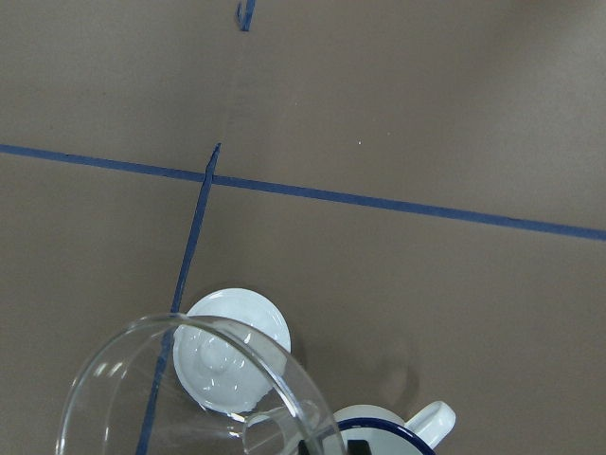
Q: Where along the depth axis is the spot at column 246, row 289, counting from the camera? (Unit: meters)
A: 0.429 m
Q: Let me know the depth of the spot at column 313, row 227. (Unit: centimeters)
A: 43.4 cm
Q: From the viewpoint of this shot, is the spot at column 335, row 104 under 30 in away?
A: yes
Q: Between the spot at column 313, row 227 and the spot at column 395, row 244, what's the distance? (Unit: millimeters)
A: 80 mm
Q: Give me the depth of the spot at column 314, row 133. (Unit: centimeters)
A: 45.5 cm
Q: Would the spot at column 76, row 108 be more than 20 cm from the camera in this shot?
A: yes
